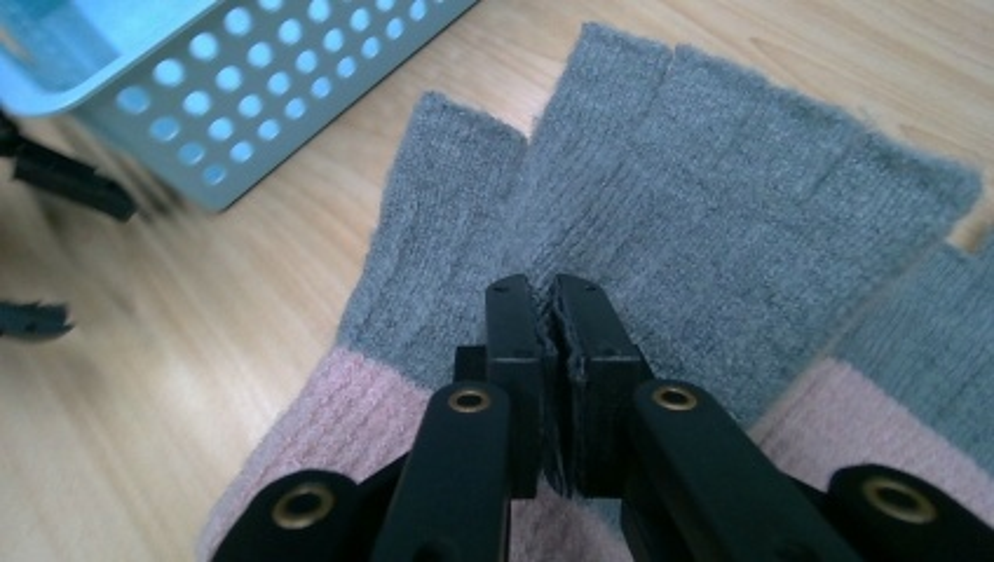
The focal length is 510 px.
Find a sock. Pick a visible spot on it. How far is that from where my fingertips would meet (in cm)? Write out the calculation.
Where the fingertips would meet: at (536, 319), depth ~ 11.2 cm
Sock: at (713, 195), depth ~ 19.5 cm
Forward = object depth - fingertip depth = 19.5 - 11.2 = 8.3 cm
Right of the fingertips ~ 7.5 cm
Down from the fingertips ~ -4.2 cm
Distance = sqrt(forward**2 + right**2 + down**2) = sqrt(8.3**2 + 7.5**2 + (-4.2)**2) = 11.9 cm
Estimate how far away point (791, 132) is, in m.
0.199
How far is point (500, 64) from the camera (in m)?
0.251
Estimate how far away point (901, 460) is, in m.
0.162
